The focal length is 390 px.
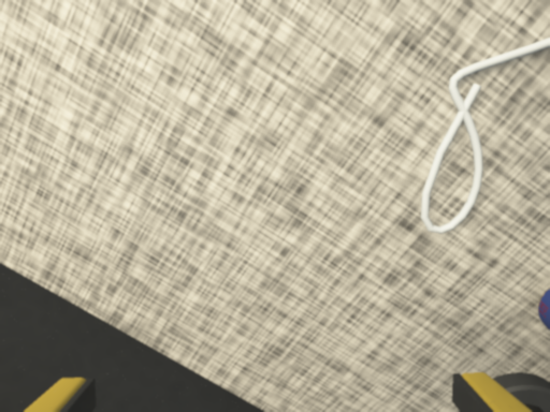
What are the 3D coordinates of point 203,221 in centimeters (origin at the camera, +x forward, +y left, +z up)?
(38.0, 7.1, -1.5)

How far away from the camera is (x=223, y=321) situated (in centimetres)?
42.0

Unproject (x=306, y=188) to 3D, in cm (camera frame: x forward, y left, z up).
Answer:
(35.8, -2.9, 1.6)

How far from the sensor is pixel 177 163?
1.188ft

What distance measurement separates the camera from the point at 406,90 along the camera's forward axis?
32.0 cm

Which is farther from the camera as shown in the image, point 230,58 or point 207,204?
point 207,204

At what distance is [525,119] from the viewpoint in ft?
1.047

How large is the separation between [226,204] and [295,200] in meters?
0.068

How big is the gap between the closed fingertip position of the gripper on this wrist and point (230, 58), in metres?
0.277

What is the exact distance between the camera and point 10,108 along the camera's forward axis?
1.179 ft

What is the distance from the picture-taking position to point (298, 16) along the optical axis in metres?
0.309

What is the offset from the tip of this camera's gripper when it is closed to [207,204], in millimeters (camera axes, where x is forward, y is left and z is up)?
(254, 65, 58)

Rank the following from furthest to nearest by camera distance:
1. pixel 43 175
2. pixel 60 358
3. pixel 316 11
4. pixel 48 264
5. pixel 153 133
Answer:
pixel 60 358
pixel 48 264
pixel 43 175
pixel 153 133
pixel 316 11

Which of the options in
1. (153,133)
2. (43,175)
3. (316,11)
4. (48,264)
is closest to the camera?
(316,11)

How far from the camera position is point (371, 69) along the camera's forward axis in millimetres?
317

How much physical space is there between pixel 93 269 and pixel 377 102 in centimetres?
33.3

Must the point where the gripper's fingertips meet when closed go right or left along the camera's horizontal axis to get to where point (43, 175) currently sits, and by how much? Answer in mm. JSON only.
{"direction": "left", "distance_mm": 228}

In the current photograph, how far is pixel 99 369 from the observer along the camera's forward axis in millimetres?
510

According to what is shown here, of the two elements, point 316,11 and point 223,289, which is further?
point 223,289

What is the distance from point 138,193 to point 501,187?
1.102 feet

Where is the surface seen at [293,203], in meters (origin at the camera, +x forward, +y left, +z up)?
(0.365, -0.018, 0.003)

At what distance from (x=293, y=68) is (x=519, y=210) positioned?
238 mm

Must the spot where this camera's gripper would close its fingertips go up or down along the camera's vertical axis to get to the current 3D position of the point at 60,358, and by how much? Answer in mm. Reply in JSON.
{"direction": "down", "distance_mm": 139}

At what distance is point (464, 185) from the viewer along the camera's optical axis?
0.343 meters

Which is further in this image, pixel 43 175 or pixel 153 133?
pixel 43 175

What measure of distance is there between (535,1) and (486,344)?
12.50 inches

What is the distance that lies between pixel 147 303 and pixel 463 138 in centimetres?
35.4
